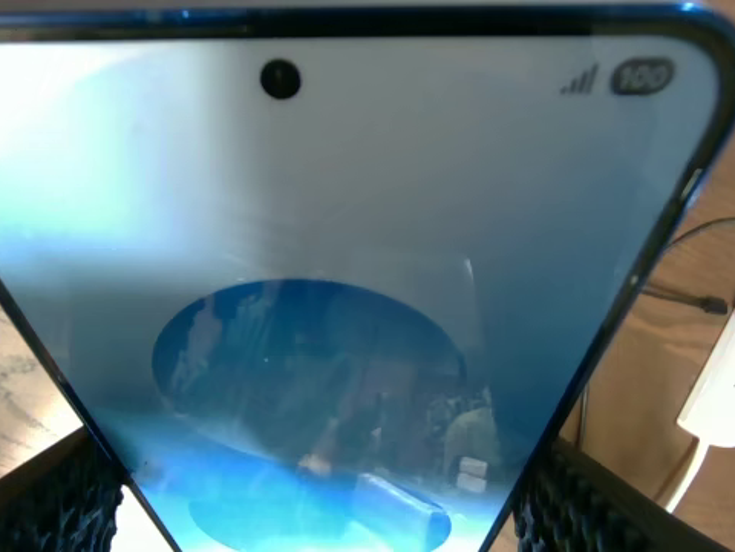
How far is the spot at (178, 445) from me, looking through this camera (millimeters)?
about 82 mm
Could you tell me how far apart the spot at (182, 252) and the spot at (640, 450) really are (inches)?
about 21.5 in
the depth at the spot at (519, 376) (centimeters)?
about 7.4 cm
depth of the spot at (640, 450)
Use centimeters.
about 49.7 cm
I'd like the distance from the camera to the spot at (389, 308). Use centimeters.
about 6.7 cm
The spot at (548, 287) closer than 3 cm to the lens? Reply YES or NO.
NO
